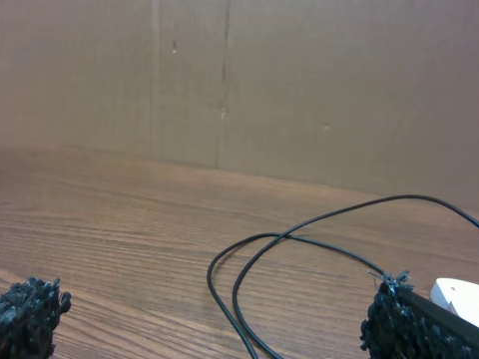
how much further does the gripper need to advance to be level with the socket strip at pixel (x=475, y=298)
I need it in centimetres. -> 17.3 centimetres
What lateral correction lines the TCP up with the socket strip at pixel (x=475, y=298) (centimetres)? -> right by 25.7 centimetres
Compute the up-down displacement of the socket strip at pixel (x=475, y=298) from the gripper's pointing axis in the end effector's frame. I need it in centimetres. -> down by 17.3 centimetres
